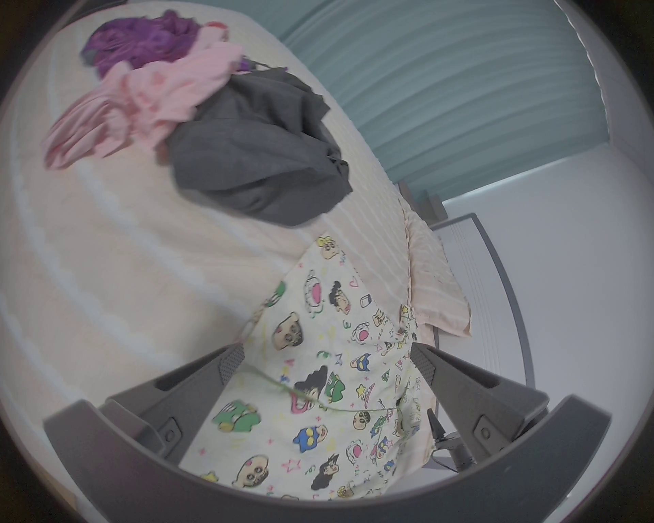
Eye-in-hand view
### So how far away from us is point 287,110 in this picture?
The depth is 19.1 centimetres.

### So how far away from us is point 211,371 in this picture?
The depth is 6.1 centimetres.

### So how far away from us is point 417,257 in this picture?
The depth is 71.8 centimetres.

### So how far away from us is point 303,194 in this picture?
The depth is 21.6 centimetres.

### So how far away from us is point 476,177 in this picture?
The depth is 112.7 centimetres.

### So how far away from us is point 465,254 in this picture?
The depth is 91.6 centimetres.

